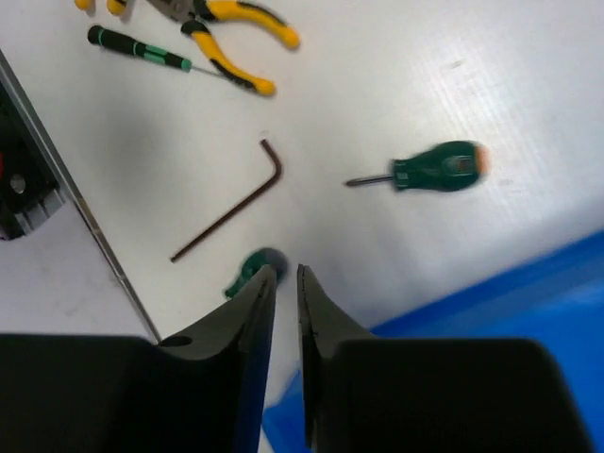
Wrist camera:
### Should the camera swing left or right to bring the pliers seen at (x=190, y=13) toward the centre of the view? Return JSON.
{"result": "left"}

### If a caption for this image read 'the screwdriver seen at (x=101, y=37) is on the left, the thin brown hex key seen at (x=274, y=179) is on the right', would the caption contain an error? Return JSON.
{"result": "no"}

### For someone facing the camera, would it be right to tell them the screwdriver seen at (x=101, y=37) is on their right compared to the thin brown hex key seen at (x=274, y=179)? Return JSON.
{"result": "yes"}

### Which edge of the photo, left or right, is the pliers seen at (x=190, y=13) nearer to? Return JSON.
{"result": "left"}

